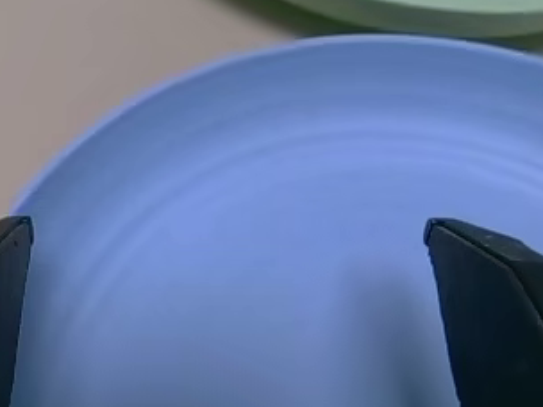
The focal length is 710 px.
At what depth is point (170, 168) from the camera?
0.529 ft

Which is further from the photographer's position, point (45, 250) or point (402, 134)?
point (402, 134)

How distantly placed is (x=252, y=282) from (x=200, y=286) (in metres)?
0.011

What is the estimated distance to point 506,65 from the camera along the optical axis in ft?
0.579

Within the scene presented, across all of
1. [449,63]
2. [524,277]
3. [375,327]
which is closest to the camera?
[524,277]

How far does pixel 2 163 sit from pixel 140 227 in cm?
4.2

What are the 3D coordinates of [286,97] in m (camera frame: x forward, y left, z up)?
(0.172, -0.003, 0.026)

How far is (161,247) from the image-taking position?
0.504 ft

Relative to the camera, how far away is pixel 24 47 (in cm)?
19.0

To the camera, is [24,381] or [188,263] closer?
[24,381]

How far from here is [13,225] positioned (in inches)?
4.56

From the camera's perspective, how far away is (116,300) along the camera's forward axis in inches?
5.74

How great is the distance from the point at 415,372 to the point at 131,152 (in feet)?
0.249

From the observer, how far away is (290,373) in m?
0.143

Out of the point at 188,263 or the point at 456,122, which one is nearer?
the point at 188,263

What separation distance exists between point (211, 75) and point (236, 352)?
0.206 feet

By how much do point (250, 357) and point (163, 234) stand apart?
0.110ft

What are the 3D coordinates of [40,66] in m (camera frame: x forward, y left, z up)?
(0.187, 0.064, 0.038)

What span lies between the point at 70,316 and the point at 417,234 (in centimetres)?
8.0

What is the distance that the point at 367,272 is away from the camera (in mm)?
159

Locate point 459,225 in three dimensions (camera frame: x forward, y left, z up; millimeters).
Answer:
(123, -31, -4)

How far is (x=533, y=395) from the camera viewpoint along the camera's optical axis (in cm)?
9.4

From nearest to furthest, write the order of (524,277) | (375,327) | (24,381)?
(524,277) < (24,381) < (375,327)
